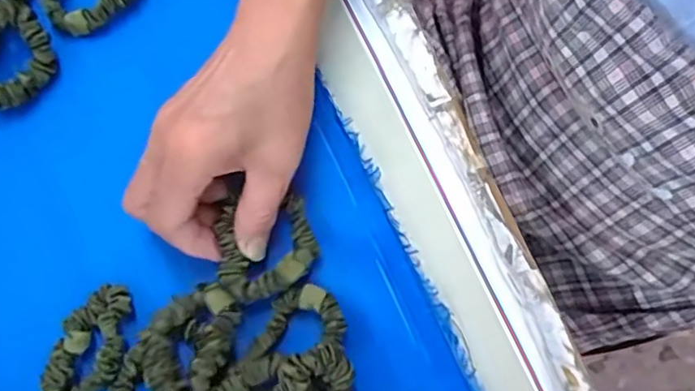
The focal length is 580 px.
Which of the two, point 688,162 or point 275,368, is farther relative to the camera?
point 275,368

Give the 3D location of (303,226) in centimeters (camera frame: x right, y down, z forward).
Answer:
(-2.6, 1.8, 33.3)

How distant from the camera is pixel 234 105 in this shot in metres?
0.29

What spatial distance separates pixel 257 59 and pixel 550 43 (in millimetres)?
145

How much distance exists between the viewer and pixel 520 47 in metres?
0.40

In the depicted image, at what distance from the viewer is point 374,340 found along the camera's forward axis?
0.32 m

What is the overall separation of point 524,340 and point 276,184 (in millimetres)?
163

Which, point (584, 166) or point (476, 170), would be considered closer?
point (476, 170)

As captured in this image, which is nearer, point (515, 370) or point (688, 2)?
point (688, 2)

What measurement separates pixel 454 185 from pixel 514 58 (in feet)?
0.39

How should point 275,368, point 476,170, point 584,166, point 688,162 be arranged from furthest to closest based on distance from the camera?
point 584,166, point 476,170, point 275,368, point 688,162

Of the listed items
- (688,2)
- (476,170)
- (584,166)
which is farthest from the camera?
(584,166)

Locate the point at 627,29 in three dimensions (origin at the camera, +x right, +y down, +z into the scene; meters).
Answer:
(0.116, -0.069, 0.248)

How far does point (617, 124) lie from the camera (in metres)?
0.28

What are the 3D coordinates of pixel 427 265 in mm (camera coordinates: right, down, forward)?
(45, 40, 334)

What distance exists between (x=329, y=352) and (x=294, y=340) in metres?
0.03

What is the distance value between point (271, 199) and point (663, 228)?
251mm

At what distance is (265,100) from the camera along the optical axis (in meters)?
0.29

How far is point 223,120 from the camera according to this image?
0.937ft

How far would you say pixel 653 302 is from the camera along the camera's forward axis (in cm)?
41.8

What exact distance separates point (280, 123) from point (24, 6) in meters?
0.21

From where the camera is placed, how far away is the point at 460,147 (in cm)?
35.7

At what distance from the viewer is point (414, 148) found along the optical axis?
352 millimetres
